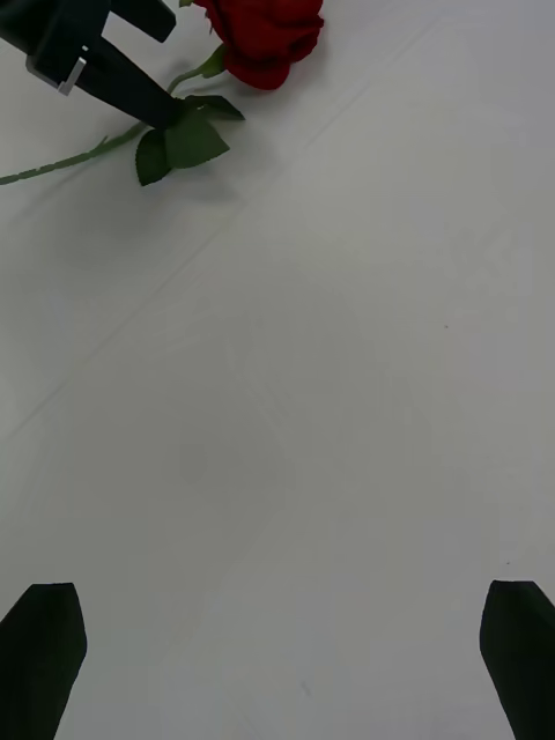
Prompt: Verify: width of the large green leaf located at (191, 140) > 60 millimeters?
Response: No

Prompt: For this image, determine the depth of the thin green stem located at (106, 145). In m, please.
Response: About 0.379 meters

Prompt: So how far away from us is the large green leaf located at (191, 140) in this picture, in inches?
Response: About 12.9 inches

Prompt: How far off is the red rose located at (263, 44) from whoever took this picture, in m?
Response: About 0.303 meters

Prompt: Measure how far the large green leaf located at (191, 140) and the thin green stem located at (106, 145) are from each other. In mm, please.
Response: About 98 millimeters

